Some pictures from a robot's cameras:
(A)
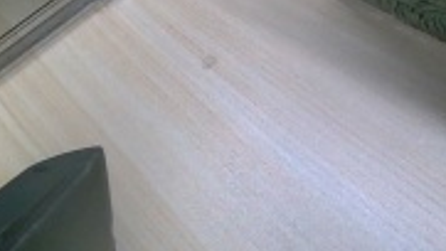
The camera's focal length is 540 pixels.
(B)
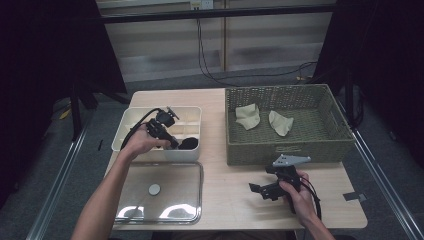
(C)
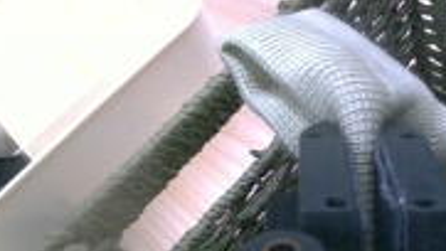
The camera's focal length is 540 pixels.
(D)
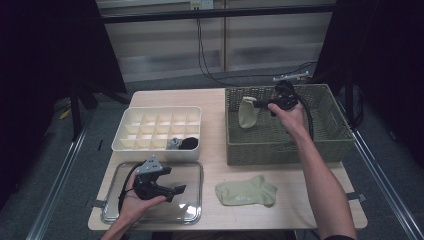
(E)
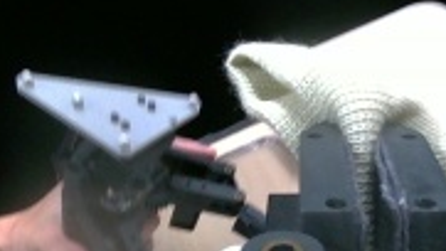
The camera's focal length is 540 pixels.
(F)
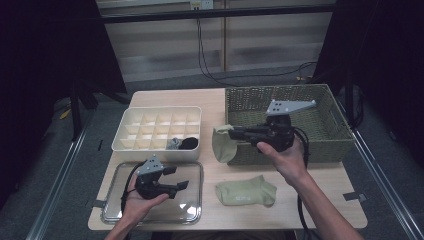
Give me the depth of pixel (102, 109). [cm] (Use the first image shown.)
19.9

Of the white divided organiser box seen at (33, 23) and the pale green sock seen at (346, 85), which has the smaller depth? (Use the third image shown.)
pale green sock

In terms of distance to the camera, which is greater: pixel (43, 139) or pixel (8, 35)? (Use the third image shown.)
pixel (8, 35)

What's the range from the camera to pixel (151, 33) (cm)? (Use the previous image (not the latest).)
126.5

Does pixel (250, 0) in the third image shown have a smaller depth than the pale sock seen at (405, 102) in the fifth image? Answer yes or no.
No.

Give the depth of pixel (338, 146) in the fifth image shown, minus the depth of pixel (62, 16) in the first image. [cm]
-14.8

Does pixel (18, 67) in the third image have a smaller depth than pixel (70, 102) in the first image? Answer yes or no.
No.

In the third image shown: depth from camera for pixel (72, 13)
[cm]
44.3

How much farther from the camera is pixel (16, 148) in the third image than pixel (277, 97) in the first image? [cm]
16.4

